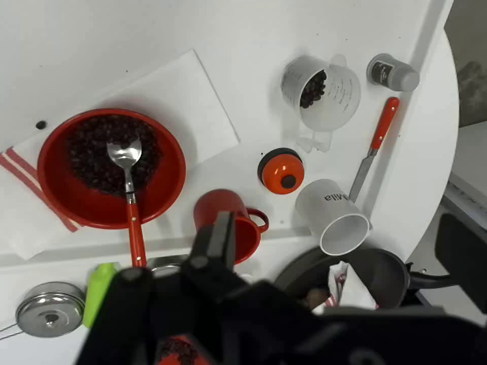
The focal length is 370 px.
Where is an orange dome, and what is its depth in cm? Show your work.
Location: (280, 175)
Endpoints: (270, 150), (291, 192)
Size in pixels = √((291 − 270)² + (192 − 150)²) = 47 px
True size ≈ 6.9 cm
Distance = focal length × true size / size in pixels = 370 × 6.9 / 47 = 54.3 cm
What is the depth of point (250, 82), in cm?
49.0
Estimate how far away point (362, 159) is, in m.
0.625
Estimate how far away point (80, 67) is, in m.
0.423
